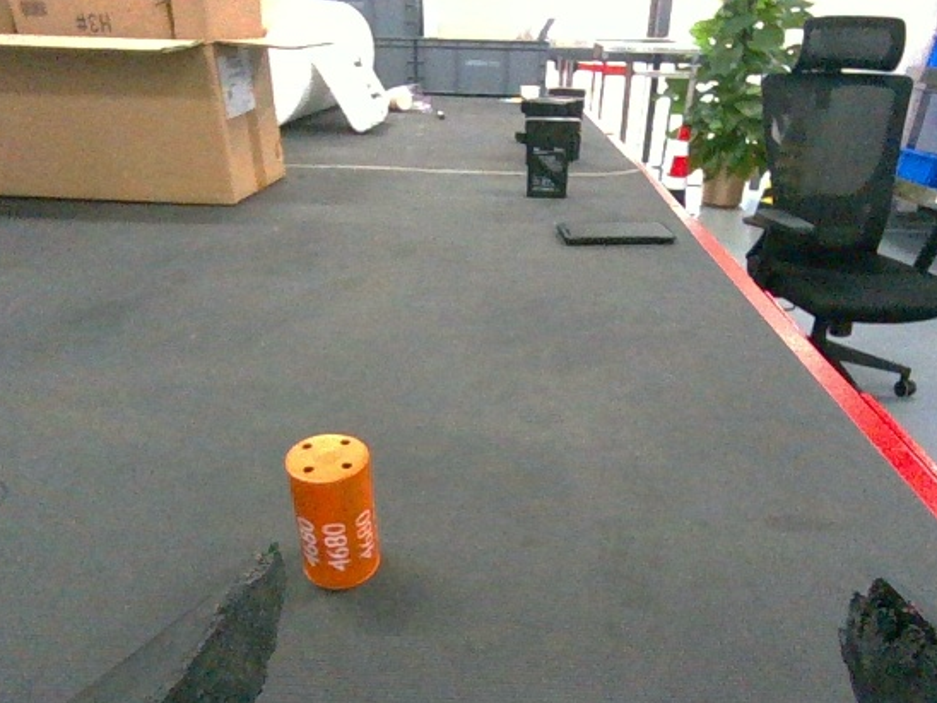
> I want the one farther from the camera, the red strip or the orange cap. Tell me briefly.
The red strip is more distant.
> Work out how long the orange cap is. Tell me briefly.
Around 9.0 centimeters long.
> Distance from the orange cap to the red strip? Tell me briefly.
46.2 centimeters
